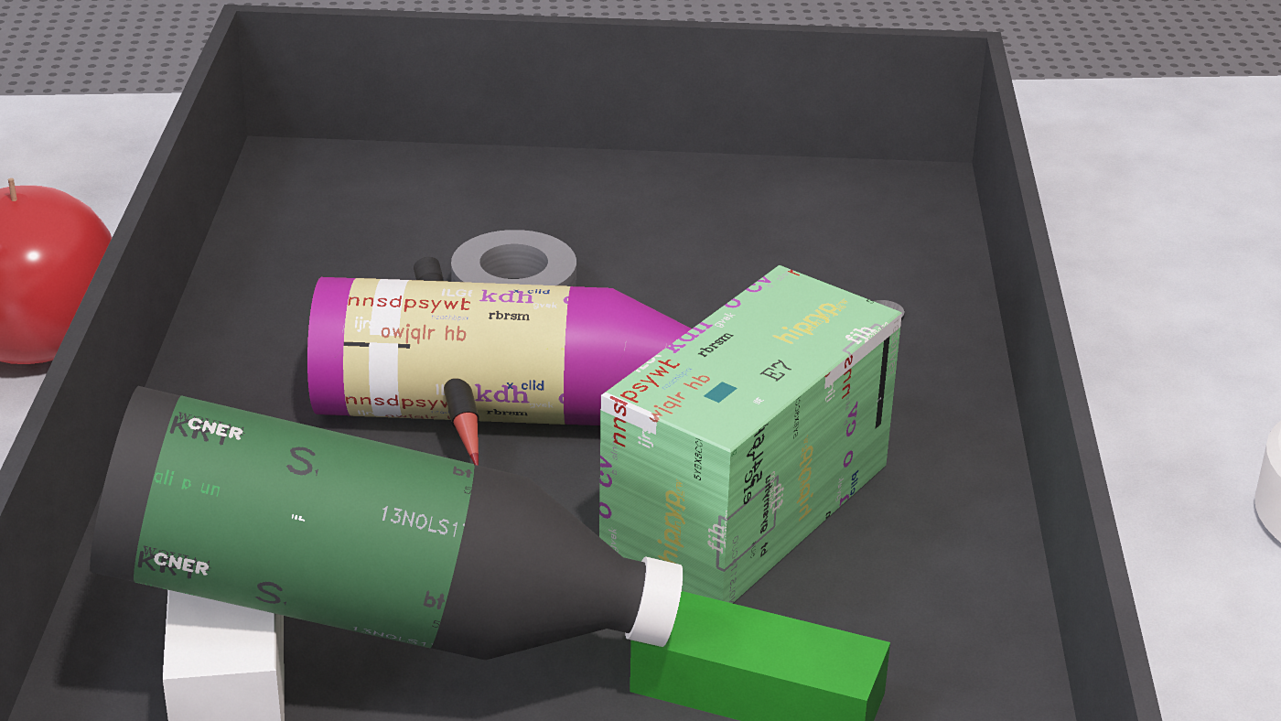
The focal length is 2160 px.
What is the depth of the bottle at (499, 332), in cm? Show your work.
Actual size: about 5.8 cm
Opposite edges: (496, 421), (501, 283)
Size in pixels = sqrt((501 - 496)^2 + (421 - 283)^2) = 138 px
Distance = focal length * actual size / size in pixels = 2160 * 5.8 / 138 = 90.8 cm
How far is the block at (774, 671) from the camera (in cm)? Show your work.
Actual size: about 8.0 cm
Opposite edges: (665, 644), (882, 698)
Size in pixels = sqrt((882 - 665)^2 + (698 - 644)^2) = 224 px
Distance = focal length * actual size / size in pixels = 2160 * 8.0 / 224 = 77.1 cm
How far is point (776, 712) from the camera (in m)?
0.773
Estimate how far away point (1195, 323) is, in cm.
101.8
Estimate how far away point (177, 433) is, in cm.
72.7
